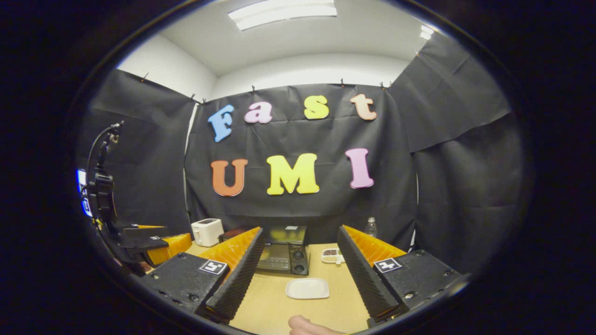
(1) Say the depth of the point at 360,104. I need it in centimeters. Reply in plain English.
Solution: The z-distance from the camera to the point at 360,104 is 106.5 centimeters.
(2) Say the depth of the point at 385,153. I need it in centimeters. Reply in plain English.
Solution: The z-distance from the camera to the point at 385,153 is 95.8 centimeters.
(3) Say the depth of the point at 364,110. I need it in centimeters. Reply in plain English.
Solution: The z-distance from the camera to the point at 364,110 is 104.9 centimeters.
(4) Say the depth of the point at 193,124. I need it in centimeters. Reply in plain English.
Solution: The z-distance from the camera to the point at 193,124 is 106.9 centimeters.
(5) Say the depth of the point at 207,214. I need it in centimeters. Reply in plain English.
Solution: The z-distance from the camera to the point at 207,214 is 97.1 centimeters.
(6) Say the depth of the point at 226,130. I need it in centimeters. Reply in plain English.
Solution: The z-distance from the camera to the point at 226,130 is 109.2 centimeters.
